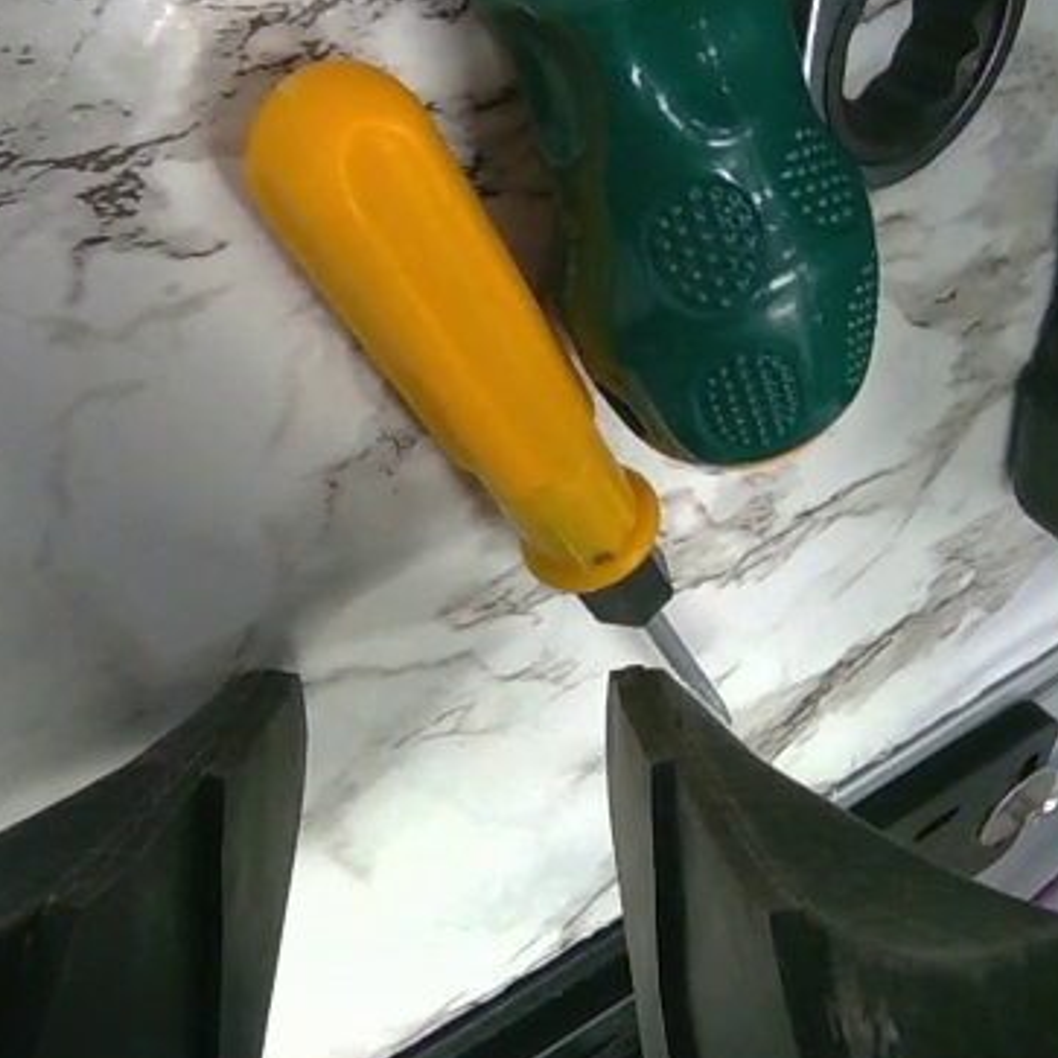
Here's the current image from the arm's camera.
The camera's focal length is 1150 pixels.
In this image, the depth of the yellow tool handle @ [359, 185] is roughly 10 centimeters.
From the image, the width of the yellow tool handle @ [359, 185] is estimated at 2 centimeters.
